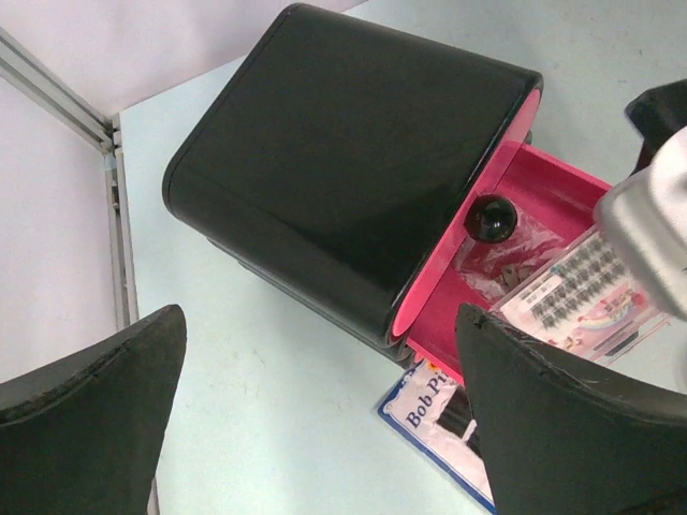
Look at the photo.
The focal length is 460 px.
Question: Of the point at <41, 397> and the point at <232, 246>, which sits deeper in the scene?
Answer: The point at <232, 246>

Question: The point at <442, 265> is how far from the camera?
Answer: 11.3 inches

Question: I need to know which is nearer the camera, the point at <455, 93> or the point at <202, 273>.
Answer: The point at <455, 93>

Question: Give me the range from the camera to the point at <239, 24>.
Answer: 22.2 inches

